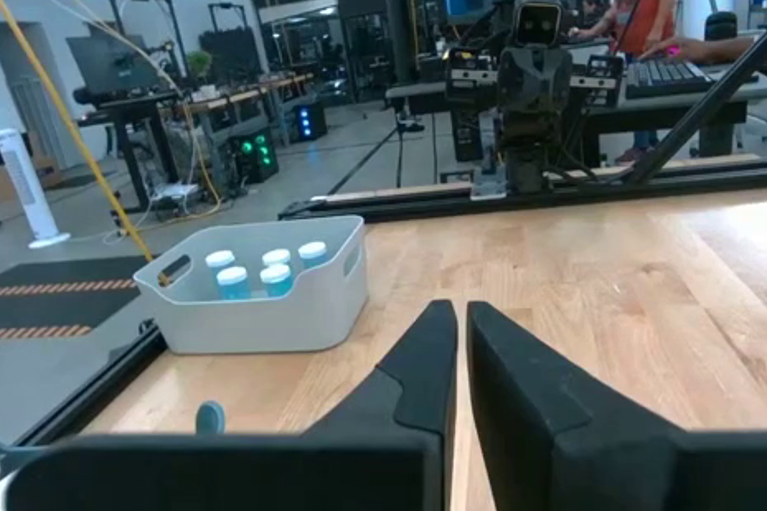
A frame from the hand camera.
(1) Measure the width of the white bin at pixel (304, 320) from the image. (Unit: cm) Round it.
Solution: 20 cm.
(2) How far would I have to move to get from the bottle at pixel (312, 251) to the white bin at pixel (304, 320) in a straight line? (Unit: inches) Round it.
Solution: 4 in.
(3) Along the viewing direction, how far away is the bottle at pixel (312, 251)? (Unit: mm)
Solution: 522 mm.
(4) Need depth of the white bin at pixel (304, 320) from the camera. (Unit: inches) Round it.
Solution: 18 in.
